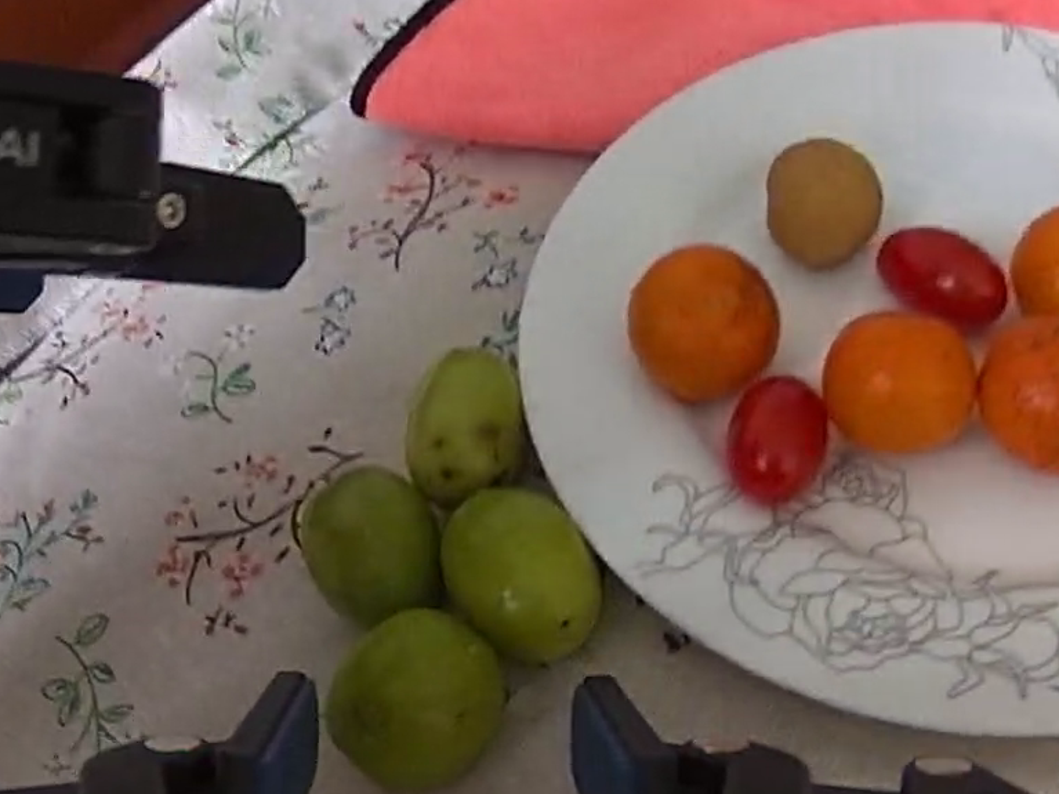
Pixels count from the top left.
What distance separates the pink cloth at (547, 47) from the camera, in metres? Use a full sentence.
The pink cloth at (547, 47) is at a depth of 0.293 m.
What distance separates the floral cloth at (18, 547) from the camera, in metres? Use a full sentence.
The floral cloth at (18, 547) is at a depth of 0.271 m.
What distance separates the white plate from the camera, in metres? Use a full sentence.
The white plate is at a depth of 0.163 m.
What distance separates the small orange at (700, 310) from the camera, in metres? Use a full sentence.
The small orange at (700, 310) is at a depth of 0.196 m.
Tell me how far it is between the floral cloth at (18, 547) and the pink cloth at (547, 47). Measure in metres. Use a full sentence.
Measured point to point, the floral cloth at (18, 547) and the pink cloth at (547, 47) are 0.213 m apart.
